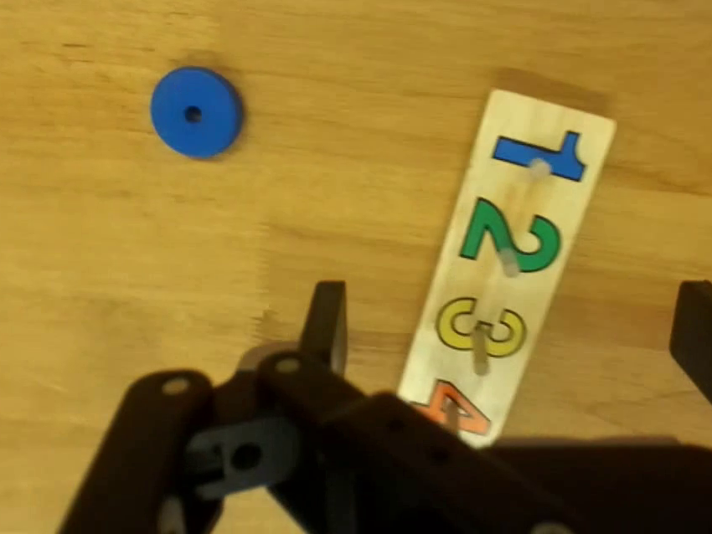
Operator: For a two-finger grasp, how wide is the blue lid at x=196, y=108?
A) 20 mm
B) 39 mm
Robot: B
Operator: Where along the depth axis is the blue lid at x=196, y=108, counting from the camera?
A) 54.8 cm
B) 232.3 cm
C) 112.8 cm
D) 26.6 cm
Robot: D
